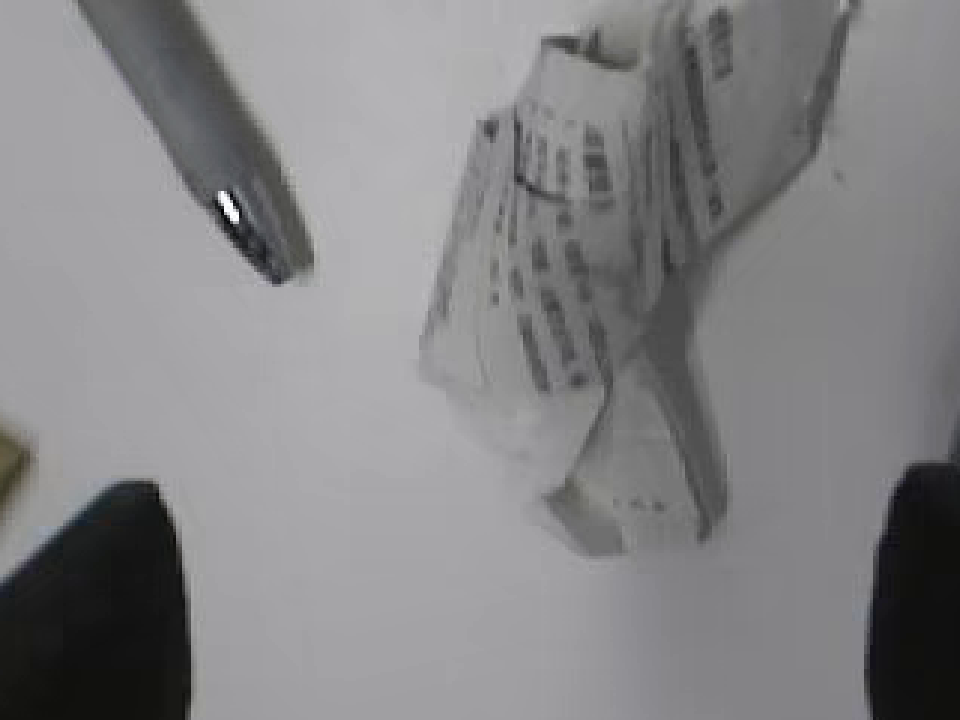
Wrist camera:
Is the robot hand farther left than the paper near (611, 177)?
yep
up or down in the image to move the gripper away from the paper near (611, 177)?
down
